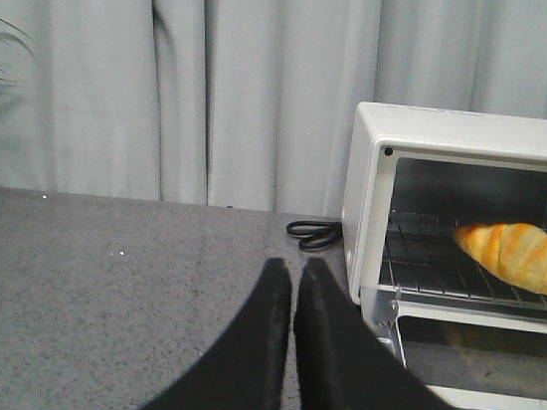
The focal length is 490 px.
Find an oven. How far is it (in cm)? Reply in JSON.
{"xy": [496, 345], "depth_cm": 50.0}
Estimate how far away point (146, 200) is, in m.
0.780
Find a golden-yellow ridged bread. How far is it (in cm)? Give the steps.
Location: (520, 254)
Endpoints: (528, 288), (546, 233)
Size in pixels = sqrt((546 - 528)^2 + (288 - 233)^2) = 58 px
Actual size ≈ 5.6 cm
Distance = focal length * actual size / size in pixels = 490 * 5.6 / 58 = 47.3 cm
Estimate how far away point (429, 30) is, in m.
0.708
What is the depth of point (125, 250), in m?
0.625
